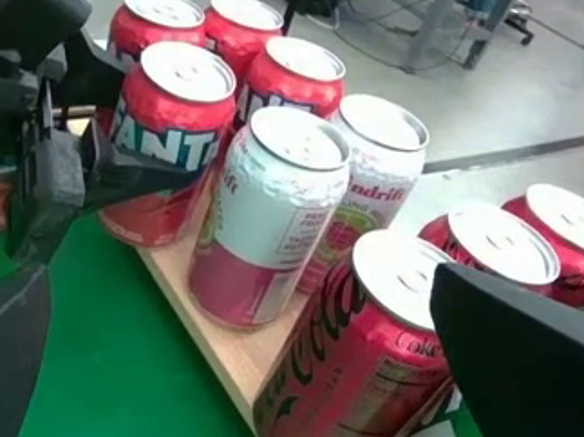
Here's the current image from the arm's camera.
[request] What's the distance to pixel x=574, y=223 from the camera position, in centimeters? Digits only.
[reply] 33.3
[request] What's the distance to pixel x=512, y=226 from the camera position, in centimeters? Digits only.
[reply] 30.7
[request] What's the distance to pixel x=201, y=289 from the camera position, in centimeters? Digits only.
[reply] 34.5
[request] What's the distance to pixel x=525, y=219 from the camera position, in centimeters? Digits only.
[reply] 33.0
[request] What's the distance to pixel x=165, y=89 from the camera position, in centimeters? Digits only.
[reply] 30.3
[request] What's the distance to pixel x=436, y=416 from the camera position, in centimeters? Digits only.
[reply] 24.3
